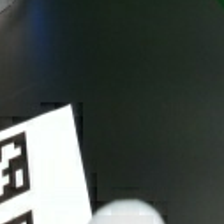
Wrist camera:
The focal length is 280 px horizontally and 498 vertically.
| point (27, 16) depth estimate | 41.5cm |
| point (187, 62) camera distance | 36.0cm |
| camera depth of point (208, 134) | 30.3cm |
| point (50, 161) depth from viewpoint | 29.4cm |
| point (69, 73) observed depth | 35.7cm |
